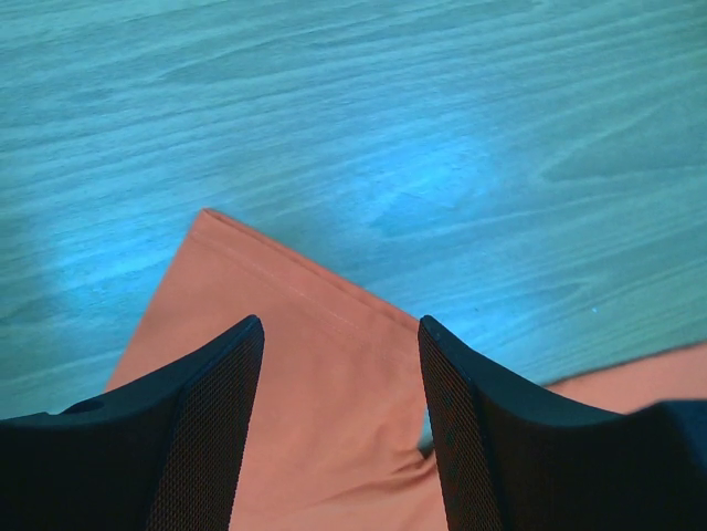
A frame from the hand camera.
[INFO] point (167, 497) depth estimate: 7.5 centimeters
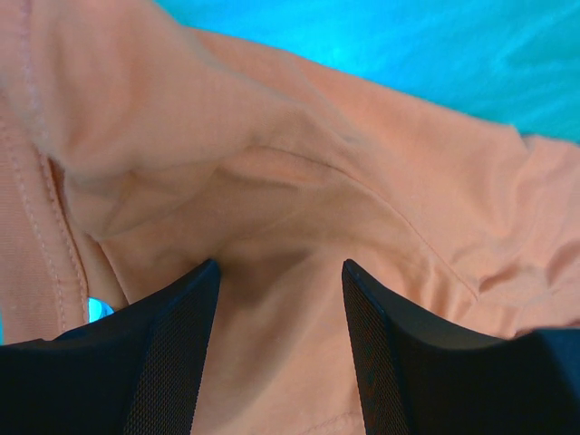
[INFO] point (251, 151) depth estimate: 13.8 centimeters
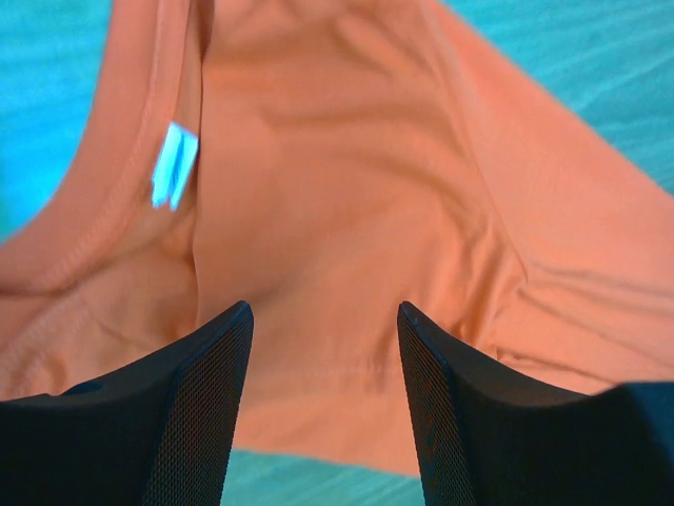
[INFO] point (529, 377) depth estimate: 8.1 centimeters
